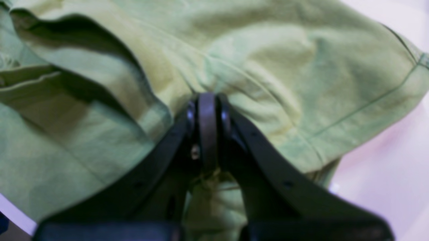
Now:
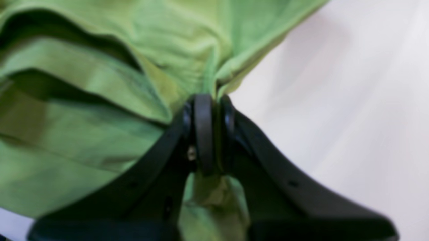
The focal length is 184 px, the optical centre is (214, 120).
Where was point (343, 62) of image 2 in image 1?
out of view
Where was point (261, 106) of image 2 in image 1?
[371, 149]
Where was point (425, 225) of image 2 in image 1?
out of view
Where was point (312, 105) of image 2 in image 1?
[425, 161]
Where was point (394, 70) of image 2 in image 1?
out of view
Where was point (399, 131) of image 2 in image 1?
out of view
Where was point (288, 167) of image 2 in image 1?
on the gripper
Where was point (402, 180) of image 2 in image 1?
out of view
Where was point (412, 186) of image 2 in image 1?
out of view
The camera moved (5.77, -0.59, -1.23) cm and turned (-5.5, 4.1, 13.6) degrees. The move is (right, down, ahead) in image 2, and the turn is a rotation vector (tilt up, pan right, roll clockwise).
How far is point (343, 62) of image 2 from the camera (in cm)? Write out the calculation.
In image 1: out of view, so can't triangulate
Depth ≈ 14.0 cm
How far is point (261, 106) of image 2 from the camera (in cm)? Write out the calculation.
In image 1: (371, 149)
Lens distortion: small
Without the rotation = (371, 149) rotated by (5.5, -4.1, -13.6) degrees = (350, 96)
Shift in x = 350 - 261 = 89 px
Pixels from centre = 350 - 214 = 136 px
Depth = (focal length * move right - pixels from centre * move ahead) / shift = (184 * 5.77 - 136 * (-1.23)) / 89 = (1061.68 - (-167.28)) / 89 = 1228.96 / 89 = 13.8 cm
